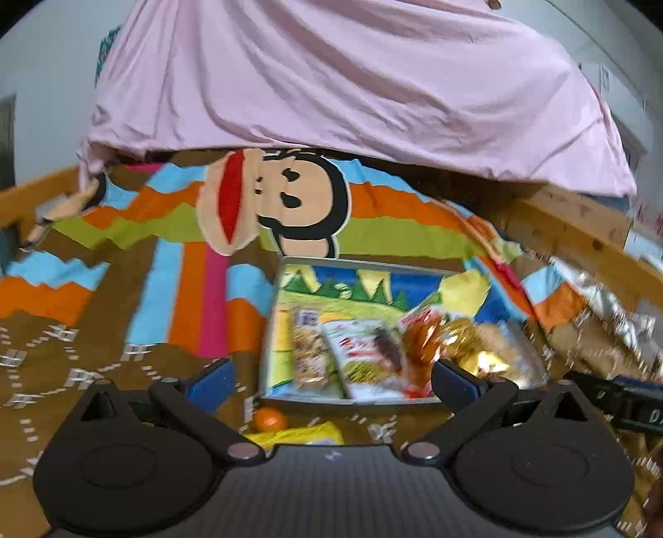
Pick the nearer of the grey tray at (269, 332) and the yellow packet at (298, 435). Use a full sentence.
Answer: Out of the grey tray at (269, 332) and the yellow packet at (298, 435), closest to the camera is the yellow packet.
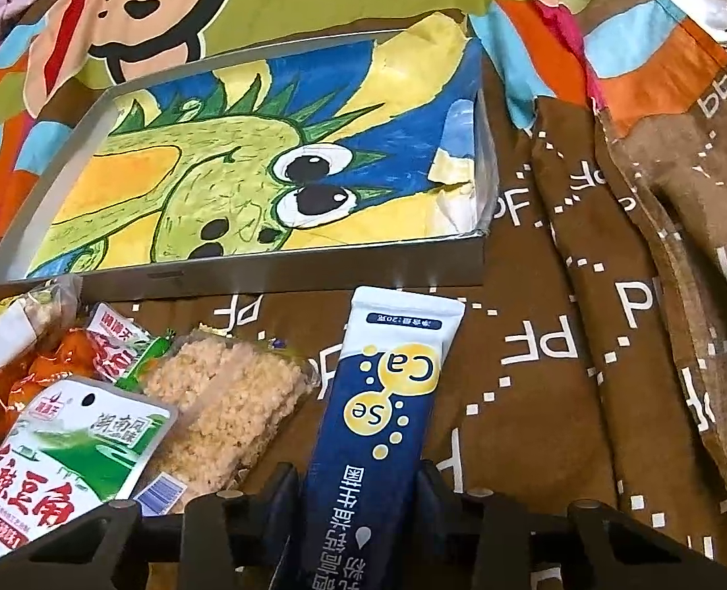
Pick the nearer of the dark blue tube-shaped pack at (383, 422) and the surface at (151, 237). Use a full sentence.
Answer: Out of the dark blue tube-shaped pack at (383, 422) and the surface at (151, 237), closest to the camera is the dark blue tube-shaped pack at (383, 422).
